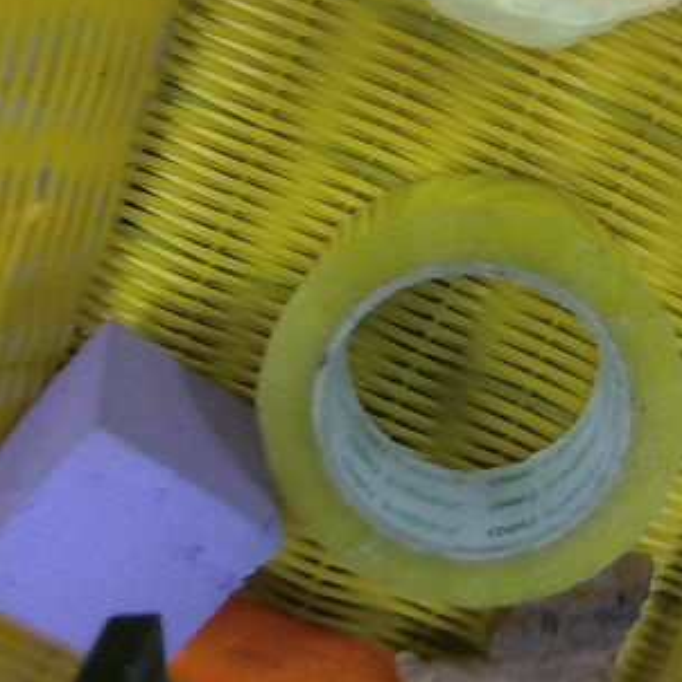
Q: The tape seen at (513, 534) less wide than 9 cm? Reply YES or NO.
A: NO
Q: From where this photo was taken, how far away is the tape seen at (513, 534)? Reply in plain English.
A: Depth: 29.4 cm.
